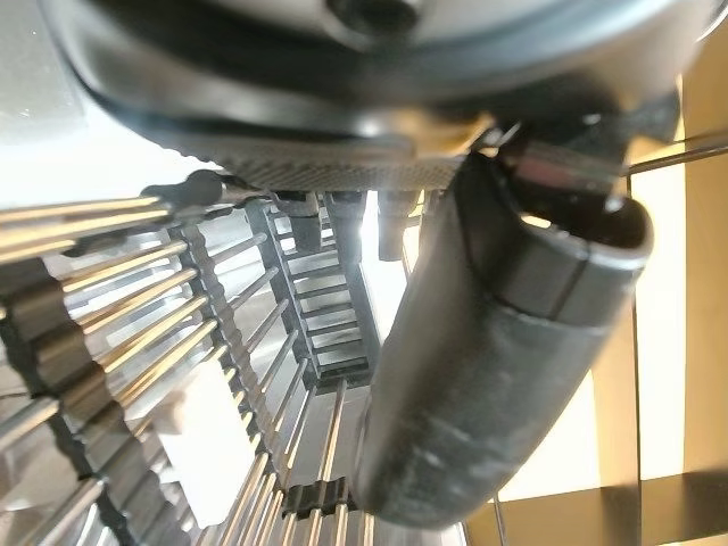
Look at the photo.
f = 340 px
Operator: Camera-wise, point column 547, row 30 or point column 474, row 505, which is closer?
Robot: Point column 547, row 30.
Operator: Looking at this photo, what's the depth of point column 305, row 163? [centimetres]
Robot: 6.7 cm.
Operator: I'd like the distance from the camera to point column 265, row 123. [centimetres]
Robot: 5.2 cm.
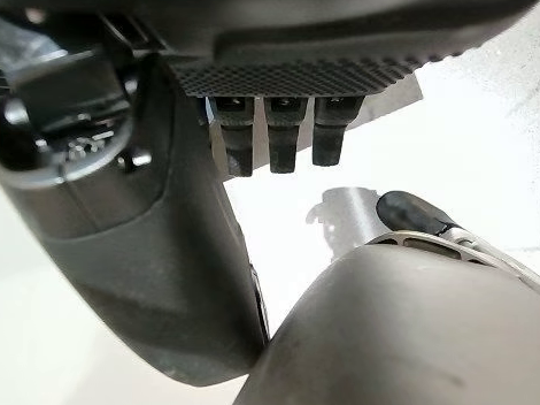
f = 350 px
Operator: Camera-wise, point column 534, row 180 or point column 167, row 328, which is closer?
Robot: Point column 167, row 328.
Operator: Looking at this photo, what's the depth of point column 342, row 224? [centimetres]
Robot: 62.3 cm.
Operator: I'd like the distance from the camera to point column 478, row 128. [centimetres]
Robot: 59.1 cm.
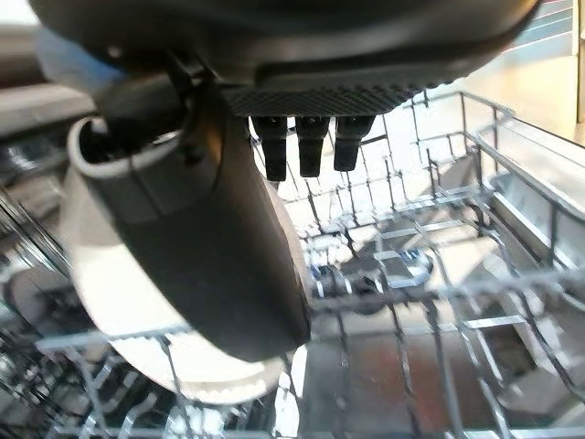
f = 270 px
Operator: Camera-wise, point column 447, row 63 or point column 15, row 123, which is closer?
Robot: Point column 447, row 63.
Operator: Looking at this photo, what's the depth of point column 188, row 254? [centimetres]
Robot: 5.8 cm.
Operator: I'd like the distance from the camera to point column 288, row 317. [centimetres]
Robot: 8.1 cm.
